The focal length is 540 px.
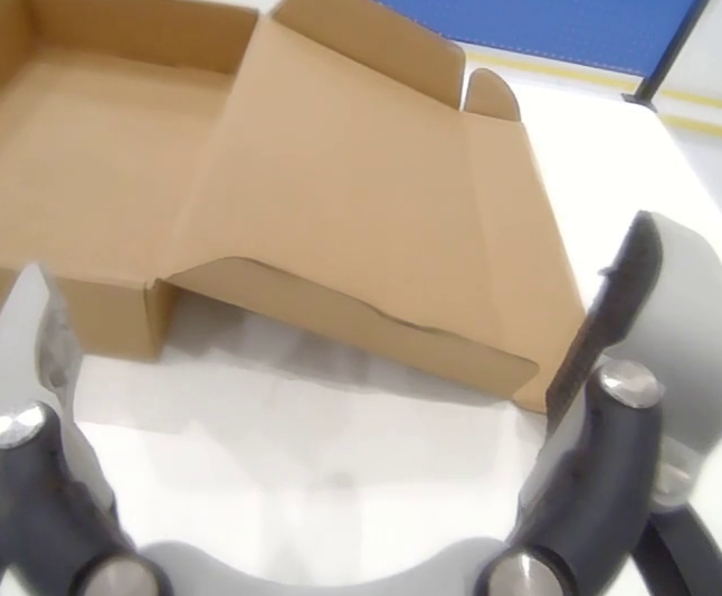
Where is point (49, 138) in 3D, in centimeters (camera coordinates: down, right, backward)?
(-12.1, -24.1, -38.9)

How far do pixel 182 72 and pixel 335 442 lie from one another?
0.374m

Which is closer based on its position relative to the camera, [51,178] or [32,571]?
[32,571]

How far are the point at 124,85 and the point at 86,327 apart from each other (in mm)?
276

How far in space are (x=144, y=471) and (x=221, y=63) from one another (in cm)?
37.1

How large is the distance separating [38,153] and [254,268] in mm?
262

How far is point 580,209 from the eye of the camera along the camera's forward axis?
0.457 meters

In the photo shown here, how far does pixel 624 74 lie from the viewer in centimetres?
239.6

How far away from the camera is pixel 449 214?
384 mm

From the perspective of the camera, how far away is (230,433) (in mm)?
281

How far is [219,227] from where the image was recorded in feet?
0.921

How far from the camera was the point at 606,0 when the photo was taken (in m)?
2.122

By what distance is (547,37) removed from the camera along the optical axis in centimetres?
225.9

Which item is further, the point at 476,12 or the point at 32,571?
the point at 476,12

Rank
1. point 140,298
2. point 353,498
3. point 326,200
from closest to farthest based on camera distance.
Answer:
point 140,298 < point 353,498 < point 326,200

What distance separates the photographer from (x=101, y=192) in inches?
14.35

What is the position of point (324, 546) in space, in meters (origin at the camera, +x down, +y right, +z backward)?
(0.114, -0.018, -0.258)

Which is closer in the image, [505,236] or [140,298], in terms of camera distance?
[140,298]

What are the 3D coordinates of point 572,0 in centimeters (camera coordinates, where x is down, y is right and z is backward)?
(-123.4, 88.3, -212.6)

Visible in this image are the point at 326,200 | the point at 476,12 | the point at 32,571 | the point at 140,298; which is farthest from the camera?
the point at 476,12

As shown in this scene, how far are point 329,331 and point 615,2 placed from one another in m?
2.487

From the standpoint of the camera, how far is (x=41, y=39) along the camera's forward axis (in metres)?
0.453

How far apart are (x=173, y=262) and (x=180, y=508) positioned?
0.115 m
